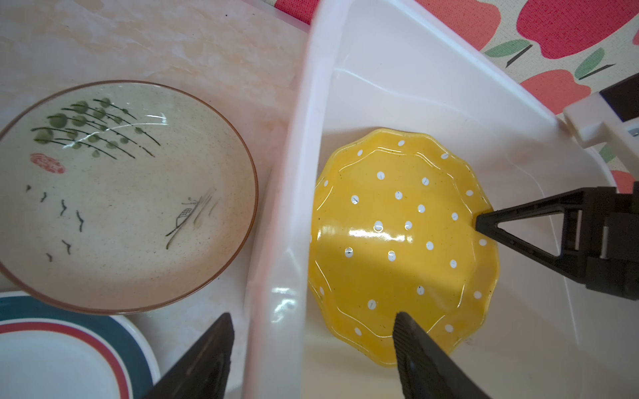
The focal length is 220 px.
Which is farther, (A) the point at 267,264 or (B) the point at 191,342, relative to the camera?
(B) the point at 191,342

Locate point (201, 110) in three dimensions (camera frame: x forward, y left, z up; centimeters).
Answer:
(21.2, 10.9, 7.6)

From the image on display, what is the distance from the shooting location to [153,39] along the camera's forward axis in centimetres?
24.0

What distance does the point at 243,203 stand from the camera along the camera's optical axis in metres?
0.218

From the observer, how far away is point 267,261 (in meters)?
0.065

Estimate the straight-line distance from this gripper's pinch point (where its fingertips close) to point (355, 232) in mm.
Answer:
98

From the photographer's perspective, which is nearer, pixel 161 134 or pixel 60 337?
pixel 60 337

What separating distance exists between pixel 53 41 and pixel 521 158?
18.32 inches

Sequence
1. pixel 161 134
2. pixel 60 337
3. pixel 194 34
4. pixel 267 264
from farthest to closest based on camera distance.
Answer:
pixel 194 34 → pixel 161 134 → pixel 60 337 → pixel 267 264

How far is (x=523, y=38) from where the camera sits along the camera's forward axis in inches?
15.30

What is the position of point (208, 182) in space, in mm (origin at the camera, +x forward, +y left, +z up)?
(221, 106, 12)

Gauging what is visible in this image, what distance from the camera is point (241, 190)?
222 mm

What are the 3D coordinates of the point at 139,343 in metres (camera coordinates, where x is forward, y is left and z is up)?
(0.166, 0.131, -0.104)

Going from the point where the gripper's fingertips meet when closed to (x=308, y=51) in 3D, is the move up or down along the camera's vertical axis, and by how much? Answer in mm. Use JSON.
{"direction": "up", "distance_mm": 104}

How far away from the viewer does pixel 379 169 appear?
20.3cm

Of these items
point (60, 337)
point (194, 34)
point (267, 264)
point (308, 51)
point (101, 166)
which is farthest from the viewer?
point (194, 34)

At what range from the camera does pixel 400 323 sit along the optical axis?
0.293ft

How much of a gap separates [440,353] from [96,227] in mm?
243

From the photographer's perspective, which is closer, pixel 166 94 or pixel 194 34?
pixel 166 94

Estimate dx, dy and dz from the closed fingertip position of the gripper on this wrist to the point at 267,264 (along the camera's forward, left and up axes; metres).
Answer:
(-0.031, 0.014, 0.032)

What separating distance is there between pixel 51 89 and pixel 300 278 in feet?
0.924

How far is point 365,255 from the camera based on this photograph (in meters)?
0.184

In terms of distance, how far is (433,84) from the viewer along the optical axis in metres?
0.181

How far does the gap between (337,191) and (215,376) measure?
138 millimetres

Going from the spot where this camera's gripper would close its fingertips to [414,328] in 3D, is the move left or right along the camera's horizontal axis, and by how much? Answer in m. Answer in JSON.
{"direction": "right", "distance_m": 0.036}

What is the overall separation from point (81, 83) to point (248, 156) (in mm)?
161

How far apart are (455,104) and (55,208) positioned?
13.13 inches
